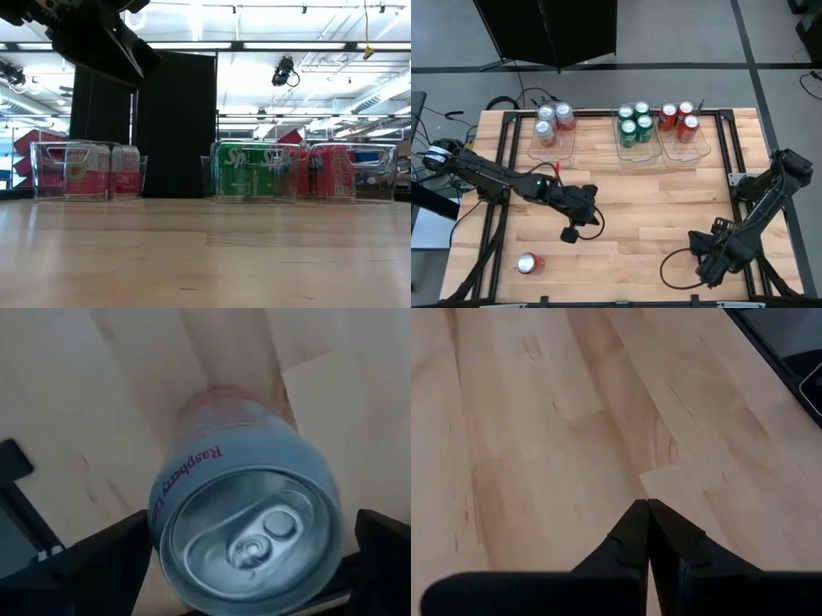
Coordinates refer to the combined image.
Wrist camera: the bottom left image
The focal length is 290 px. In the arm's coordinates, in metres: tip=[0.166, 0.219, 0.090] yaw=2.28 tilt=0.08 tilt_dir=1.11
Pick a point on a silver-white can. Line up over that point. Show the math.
Silver-white can: pixel (243, 521)
Going straight down, the gripper lands at: (252, 519)
Offset right in the image ≈ -0.006 m
Offset up in the image ≈ 0.013 m
Image right, in the arm's axes = (cos(yaw), sin(yaw)) = (cos(2.28), sin(2.28)) = (-0.651, 0.759)
Image up, in the arm's axes = (-sin(yaw), cos(yaw)) = (-0.759, -0.651)
Move = offset right × image right + offset up × image up = -0.006 × (-0.651, 0.759) + 0.013 × (-0.759, -0.651) = (-0.006, -0.013) m
Goal = tip + move = (0.166, 0.219) + (-0.006, -0.013) = (0.160, 0.206) m
Distance to move = √((-0.006)² + (-0.013)²) = 0.014 m
Already lined up (within 0.02 m)? 0.014 < 0.02, so yes
